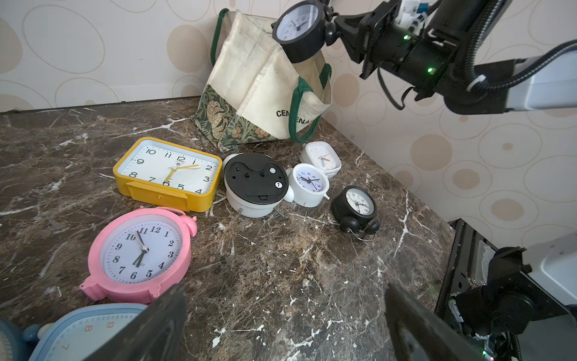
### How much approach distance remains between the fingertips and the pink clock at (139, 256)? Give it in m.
0.121m

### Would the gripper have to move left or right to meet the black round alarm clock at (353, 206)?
right

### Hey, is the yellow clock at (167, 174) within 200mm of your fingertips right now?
no

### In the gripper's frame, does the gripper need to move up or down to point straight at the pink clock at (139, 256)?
down

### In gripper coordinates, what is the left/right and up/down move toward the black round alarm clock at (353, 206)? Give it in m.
right 0.138m, down 0.143m

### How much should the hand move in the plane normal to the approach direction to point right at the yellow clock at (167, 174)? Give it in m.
left 0.198m, down 0.057m

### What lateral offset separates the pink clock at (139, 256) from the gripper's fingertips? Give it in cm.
left 18.2cm

